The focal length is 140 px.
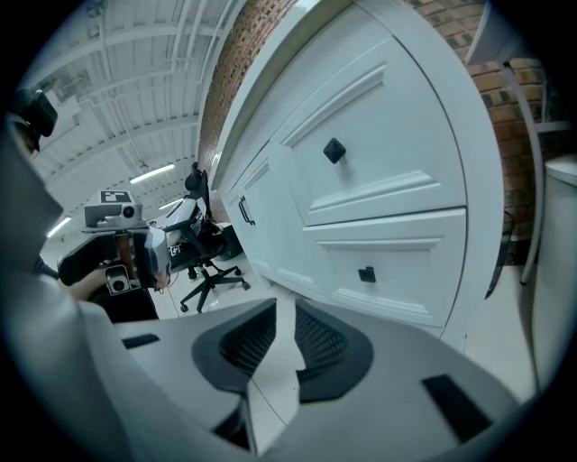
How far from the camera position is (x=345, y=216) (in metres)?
0.225

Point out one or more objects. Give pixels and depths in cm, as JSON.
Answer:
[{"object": "drawer", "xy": [397, 257], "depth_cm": 18.0}]

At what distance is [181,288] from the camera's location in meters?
1.396

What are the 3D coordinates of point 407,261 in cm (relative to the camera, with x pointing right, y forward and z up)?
(18.5, 16.7, -4.9)

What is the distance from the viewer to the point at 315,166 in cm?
23.1

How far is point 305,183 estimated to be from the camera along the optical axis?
0.264 metres

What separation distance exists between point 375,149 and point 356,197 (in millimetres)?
75

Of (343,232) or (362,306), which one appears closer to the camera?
(343,232)

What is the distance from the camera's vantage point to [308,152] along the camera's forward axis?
226 mm

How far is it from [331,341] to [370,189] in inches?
7.54

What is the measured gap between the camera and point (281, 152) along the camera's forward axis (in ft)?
0.884

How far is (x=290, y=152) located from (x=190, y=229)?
0.830 metres

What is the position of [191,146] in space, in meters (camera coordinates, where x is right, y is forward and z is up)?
(-2.216, 2.446, 1.896)

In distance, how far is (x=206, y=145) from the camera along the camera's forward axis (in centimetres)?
188.3

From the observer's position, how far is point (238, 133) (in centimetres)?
33.2

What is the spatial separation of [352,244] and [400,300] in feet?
0.481

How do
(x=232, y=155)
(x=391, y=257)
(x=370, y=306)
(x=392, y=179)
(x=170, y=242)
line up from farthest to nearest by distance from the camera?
1. (x=170, y=242)
2. (x=232, y=155)
3. (x=370, y=306)
4. (x=391, y=257)
5. (x=392, y=179)
